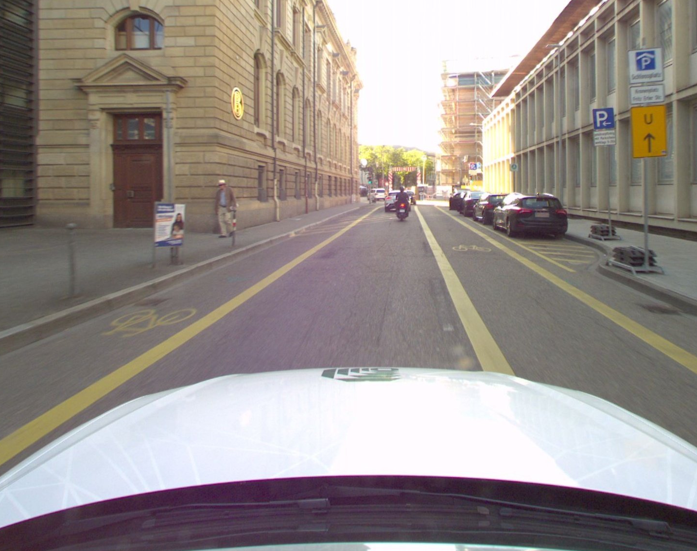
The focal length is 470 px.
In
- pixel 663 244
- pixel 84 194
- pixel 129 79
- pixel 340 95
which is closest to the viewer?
pixel 663 244

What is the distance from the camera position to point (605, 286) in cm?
775

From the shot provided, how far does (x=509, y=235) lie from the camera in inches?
620

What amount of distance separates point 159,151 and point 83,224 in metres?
3.42

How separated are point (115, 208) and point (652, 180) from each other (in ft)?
59.8

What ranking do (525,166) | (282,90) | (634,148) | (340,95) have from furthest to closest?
(340,95)
(525,166)
(282,90)
(634,148)

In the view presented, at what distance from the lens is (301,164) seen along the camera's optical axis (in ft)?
92.2

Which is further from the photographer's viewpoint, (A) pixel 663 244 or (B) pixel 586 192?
(B) pixel 586 192

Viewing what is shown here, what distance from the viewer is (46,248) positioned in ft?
34.8

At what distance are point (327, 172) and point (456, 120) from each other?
122 feet

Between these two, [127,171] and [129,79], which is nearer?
[129,79]

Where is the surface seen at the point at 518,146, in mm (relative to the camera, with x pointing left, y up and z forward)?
(-12639, 9446, 33788)

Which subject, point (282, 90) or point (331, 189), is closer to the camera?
point (282, 90)

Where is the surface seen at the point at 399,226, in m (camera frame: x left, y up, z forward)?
(-2.08, 2.02, 19.28)

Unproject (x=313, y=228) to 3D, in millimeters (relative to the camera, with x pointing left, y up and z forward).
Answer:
(1462, 1989, 19813)

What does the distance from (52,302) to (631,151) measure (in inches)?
355

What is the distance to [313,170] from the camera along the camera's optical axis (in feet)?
105

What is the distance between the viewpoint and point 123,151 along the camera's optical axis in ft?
52.4

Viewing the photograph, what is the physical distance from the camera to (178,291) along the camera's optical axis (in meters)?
7.68

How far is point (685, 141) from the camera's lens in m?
13.2

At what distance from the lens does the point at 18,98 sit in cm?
1523

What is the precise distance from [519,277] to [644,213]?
403 inches

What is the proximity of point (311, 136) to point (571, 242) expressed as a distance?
21.3m
